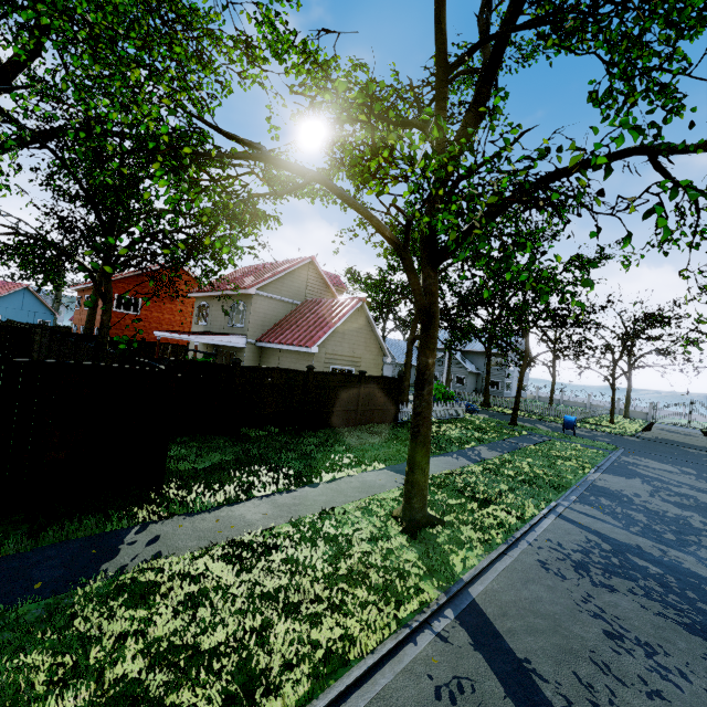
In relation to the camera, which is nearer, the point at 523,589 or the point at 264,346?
the point at 523,589

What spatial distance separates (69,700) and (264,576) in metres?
2.25

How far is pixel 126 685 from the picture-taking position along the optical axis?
3.22 meters

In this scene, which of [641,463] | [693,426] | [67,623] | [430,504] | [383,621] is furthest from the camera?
[693,426]

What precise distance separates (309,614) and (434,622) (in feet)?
5.39

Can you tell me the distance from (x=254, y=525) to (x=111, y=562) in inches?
83.9

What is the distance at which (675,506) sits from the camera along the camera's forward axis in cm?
1085

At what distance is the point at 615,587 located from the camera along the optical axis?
5961 mm

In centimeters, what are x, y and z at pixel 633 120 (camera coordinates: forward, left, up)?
(541, -429, 356)

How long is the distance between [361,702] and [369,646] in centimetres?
61

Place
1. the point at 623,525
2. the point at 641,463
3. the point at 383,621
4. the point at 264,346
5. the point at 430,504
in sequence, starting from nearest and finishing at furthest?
the point at 383,621, the point at 430,504, the point at 623,525, the point at 641,463, the point at 264,346

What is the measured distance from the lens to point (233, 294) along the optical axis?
2234cm

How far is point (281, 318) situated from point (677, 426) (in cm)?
4903

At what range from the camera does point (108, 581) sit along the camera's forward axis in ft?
14.5

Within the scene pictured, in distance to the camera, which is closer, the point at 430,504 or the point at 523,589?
the point at 523,589

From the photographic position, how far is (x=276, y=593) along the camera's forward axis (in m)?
4.62

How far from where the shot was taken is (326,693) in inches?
134

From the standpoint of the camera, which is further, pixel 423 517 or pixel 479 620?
pixel 423 517

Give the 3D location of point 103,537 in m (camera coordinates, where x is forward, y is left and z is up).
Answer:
(5.31, 3.76, -2.76)

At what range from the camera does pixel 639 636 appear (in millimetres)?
4809

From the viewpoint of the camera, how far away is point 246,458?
30.6 ft

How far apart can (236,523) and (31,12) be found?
7756mm

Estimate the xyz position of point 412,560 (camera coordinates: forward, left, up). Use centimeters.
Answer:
(572, -96, -335)
